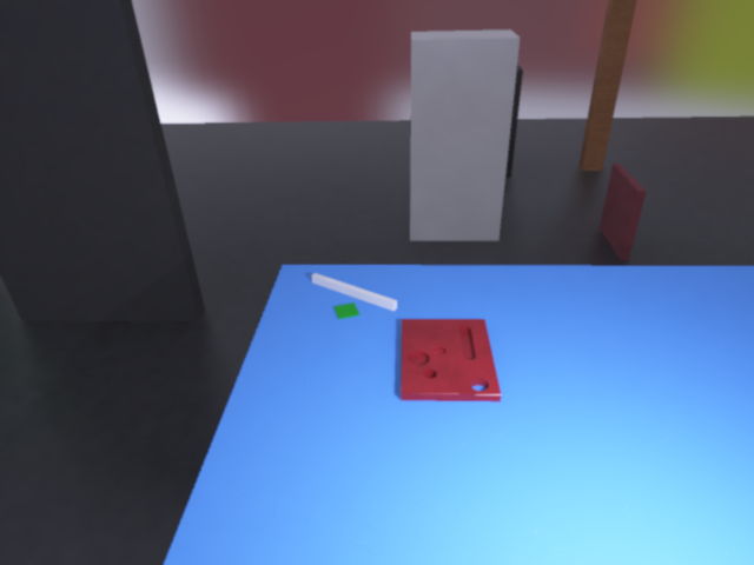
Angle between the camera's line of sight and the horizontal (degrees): 32°
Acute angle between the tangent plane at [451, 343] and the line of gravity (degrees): 90°
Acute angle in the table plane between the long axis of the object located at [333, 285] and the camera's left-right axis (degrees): 33°
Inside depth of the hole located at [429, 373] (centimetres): 1.2 centimeters
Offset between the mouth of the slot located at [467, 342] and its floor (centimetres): 1.1 centimeters
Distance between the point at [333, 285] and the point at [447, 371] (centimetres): 37.8 centimeters
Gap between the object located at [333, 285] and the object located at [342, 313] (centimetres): 2.1 centimeters
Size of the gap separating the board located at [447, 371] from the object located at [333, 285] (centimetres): 5.4 centimeters
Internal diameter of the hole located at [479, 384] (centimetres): 3.1 centimeters
